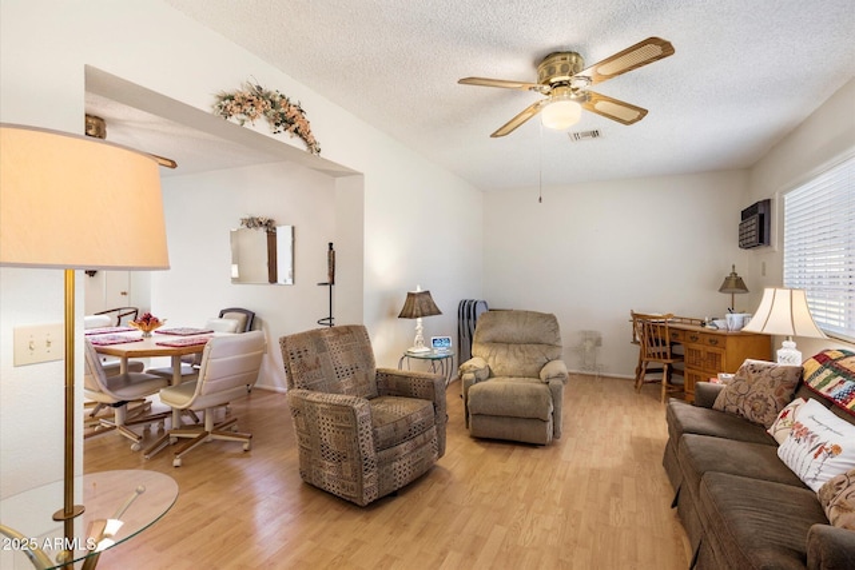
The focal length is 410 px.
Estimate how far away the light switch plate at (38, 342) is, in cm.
148.1
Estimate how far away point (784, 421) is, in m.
2.05
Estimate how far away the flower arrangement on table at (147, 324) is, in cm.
366.3
